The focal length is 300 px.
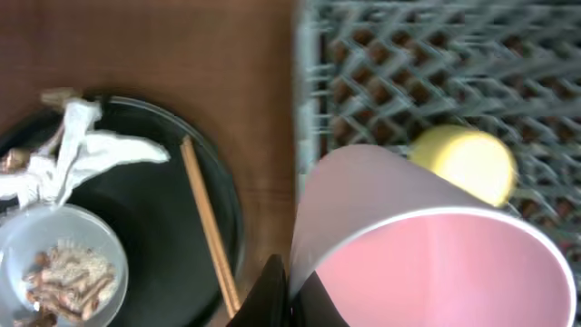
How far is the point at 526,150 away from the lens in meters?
0.416

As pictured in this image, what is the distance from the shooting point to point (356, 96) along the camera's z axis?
1.338 ft

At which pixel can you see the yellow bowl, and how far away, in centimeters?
[463,163], 33.1 centimeters

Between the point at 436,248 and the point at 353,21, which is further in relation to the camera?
the point at 353,21

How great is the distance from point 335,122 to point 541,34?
31.0cm

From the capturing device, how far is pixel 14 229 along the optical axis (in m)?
0.384

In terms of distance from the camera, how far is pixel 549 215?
0.419 metres

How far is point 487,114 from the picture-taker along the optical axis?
16.20 inches

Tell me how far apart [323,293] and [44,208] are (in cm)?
45.1

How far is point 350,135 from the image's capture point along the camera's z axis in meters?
0.409

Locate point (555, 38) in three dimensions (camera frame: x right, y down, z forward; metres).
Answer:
(0.379, -0.176, 0.415)

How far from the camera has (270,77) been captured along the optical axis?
41.4 cm

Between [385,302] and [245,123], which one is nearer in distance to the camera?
[385,302]

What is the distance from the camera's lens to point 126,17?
0.403 metres

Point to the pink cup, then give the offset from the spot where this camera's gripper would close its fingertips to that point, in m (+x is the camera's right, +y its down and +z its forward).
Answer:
(408, 245), offset (0.059, 0.005, 0.047)

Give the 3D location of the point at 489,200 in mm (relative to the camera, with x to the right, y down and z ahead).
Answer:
(228, 43, 331)

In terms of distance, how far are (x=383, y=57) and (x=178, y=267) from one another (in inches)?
16.04

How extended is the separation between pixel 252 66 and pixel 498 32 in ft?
1.121

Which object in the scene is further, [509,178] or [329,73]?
[329,73]

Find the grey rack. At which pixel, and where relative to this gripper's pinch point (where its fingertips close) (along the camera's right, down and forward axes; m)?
[435,74], offset (0.207, -0.159, 0.317)
